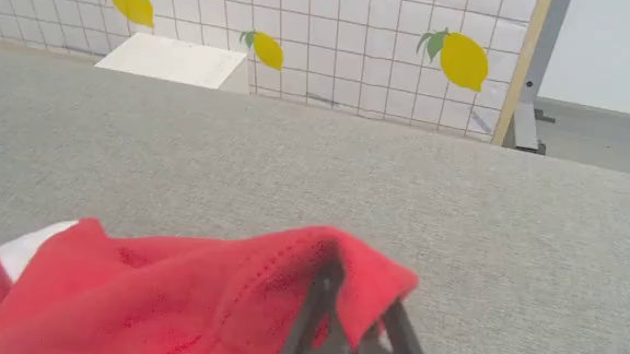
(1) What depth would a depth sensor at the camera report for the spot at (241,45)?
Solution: Roughly 98.7 cm from the viewpoint.
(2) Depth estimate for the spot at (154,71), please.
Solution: About 93.1 cm.
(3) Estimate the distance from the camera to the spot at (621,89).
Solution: Approximately 97.3 cm.
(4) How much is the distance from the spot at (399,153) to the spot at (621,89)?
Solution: That's roughly 76.4 cm.
